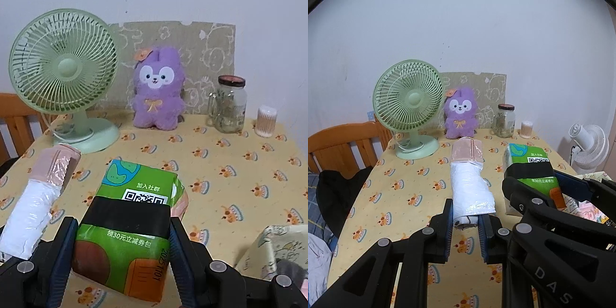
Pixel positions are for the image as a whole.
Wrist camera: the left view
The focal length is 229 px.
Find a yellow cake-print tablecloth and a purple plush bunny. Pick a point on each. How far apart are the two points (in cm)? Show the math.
Yellow cake-print tablecloth: at (234, 177), depth: about 40.2 cm
Purple plush bunny: at (158, 95), depth: about 54.7 cm
Gap in the image plane: about 23.3 cm
Depth gap = 54.7 - 40.2 = 14.5 cm
Distance = sqrt(gap in the image plane^2 + depth gap^2) = sqrt(23.3^2 + 14.5^2) = 27.4 cm
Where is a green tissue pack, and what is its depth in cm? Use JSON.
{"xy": [130, 229], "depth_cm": 10.7}
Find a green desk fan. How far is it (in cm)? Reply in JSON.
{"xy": [64, 77], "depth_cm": 38.4}
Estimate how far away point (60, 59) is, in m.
0.369
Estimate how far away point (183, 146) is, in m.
0.509
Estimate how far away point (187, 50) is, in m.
0.560
